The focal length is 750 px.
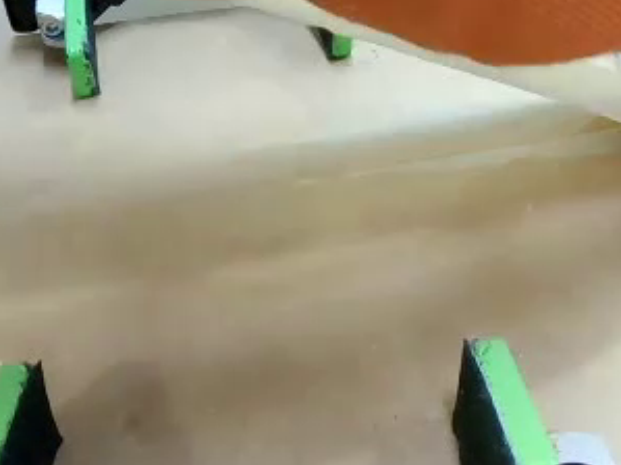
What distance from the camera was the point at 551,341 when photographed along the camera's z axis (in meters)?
0.180

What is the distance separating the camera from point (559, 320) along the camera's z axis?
0.185 metres

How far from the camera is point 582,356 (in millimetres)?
176

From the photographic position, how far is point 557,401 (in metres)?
0.166

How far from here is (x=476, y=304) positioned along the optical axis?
18.9 cm

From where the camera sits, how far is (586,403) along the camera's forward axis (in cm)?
16.5
